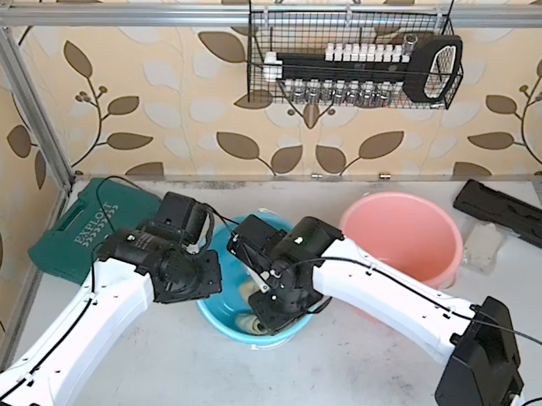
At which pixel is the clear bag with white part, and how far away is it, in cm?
(481, 251), 105.1 cm
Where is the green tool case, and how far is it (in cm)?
(103, 208), 109.9 cm
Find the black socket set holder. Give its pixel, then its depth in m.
(427, 66), 0.846 m
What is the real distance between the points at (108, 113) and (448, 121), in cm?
75.3
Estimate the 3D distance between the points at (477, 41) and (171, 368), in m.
0.850
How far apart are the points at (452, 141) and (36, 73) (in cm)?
91.8
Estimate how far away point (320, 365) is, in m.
0.931
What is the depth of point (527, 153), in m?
1.212
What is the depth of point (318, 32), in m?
0.941
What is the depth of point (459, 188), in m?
1.195
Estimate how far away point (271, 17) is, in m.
0.925
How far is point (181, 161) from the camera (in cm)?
123.3
